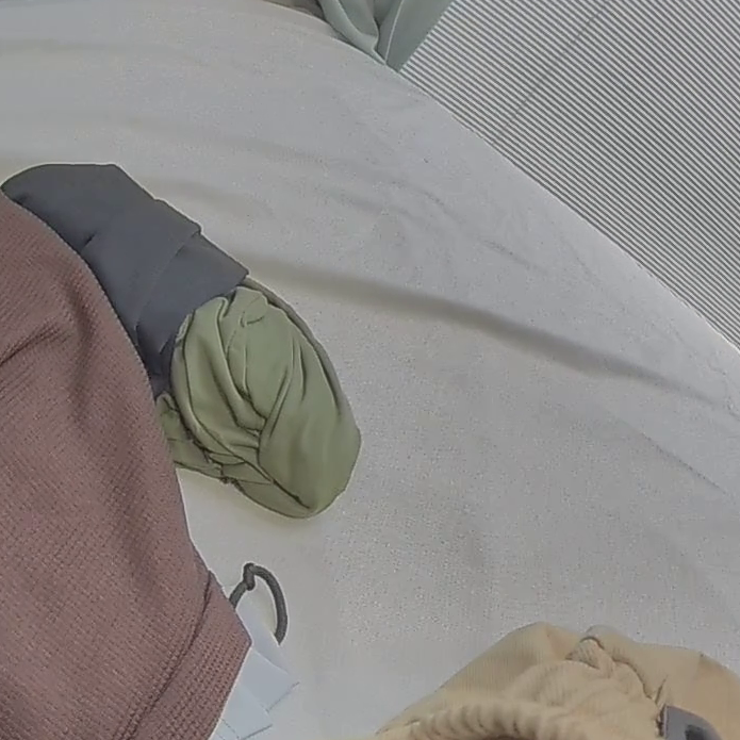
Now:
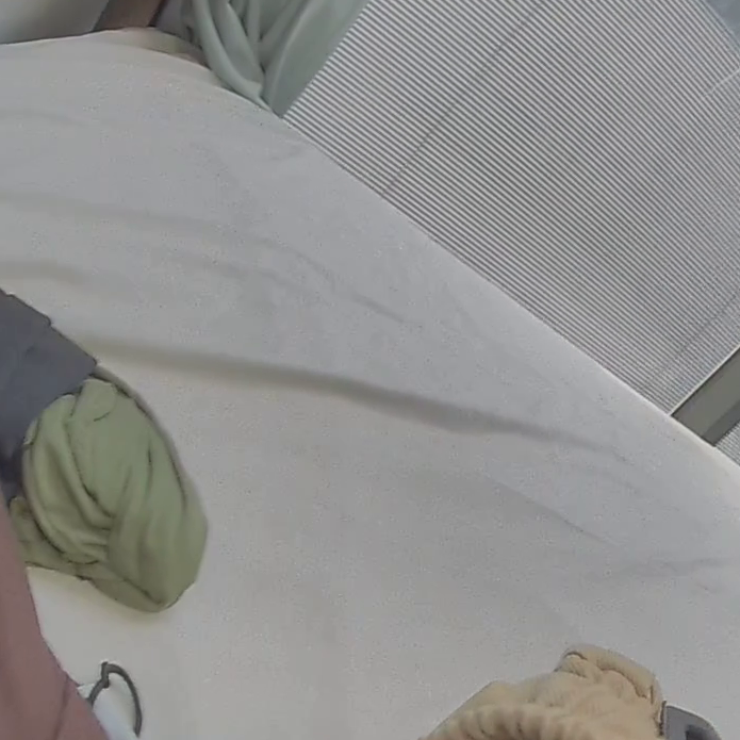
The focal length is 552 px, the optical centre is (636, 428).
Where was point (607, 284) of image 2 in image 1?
[719, 244]
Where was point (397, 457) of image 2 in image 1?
[532, 390]
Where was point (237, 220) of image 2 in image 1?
[369, 160]
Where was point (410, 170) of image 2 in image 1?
[525, 125]
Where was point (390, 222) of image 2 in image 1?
[509, 173]
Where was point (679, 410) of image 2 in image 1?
out of view
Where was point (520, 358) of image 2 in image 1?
[638, 310]
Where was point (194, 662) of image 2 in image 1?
[339, 571]
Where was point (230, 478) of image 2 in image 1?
[375, 395]
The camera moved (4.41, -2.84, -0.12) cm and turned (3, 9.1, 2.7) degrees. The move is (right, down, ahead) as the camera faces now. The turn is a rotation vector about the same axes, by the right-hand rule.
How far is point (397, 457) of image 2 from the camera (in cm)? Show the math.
In image 1: (532, 390)
Lens distortion: too large to triangulate
Depth ≈ 47.9 cm
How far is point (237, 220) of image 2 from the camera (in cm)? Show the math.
In image 1: (369, 160)
Lens distortion: too large to triangulate
Depth ≈ 51.9 cm
